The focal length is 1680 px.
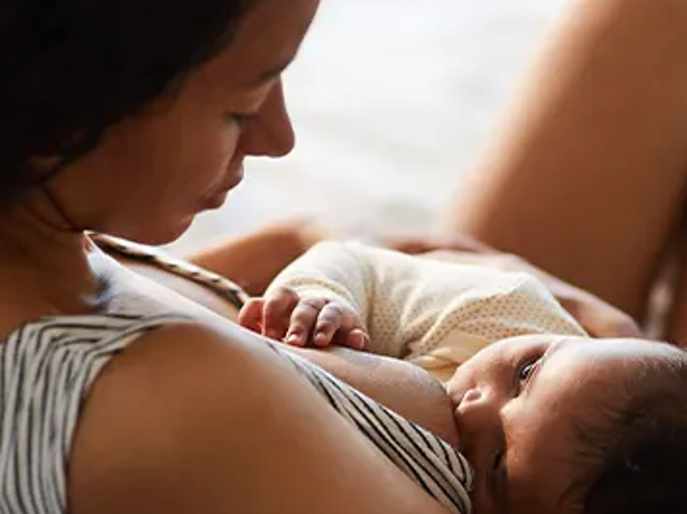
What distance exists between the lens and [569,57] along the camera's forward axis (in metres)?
1.48

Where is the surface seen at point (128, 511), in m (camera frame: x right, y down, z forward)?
(-0.10, 0.12, 0.78)

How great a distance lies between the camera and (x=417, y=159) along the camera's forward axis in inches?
75.2

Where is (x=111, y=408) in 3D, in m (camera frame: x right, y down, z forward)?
(-0.11, 0.07, 0.78)

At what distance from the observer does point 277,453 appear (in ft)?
2.58

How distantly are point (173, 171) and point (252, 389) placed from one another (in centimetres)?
11

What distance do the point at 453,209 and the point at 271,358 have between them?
0.64m

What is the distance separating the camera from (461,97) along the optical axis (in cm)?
203

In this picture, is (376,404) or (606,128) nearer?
(376,404)

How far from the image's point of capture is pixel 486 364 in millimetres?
1043

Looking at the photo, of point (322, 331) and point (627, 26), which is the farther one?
point (627, 26)

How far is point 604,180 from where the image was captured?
1416mm

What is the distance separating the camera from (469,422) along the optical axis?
3.31ft

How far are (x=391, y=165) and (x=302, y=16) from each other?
109cm

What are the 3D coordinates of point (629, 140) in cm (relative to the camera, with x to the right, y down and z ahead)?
(24, -10, 143)

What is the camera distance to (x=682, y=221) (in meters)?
1.52

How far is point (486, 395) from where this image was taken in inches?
40.1

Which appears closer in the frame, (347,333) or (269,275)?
(347,333)

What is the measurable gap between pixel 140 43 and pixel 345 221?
80 centimetres

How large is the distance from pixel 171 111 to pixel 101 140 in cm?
4

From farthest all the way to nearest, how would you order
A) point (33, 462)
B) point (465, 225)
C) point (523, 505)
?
point (465, 225) > point (523, 505) > point (33, 462)

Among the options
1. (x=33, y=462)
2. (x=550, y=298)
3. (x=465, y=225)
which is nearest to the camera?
(x=33, y=462)

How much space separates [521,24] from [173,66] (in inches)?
57.9
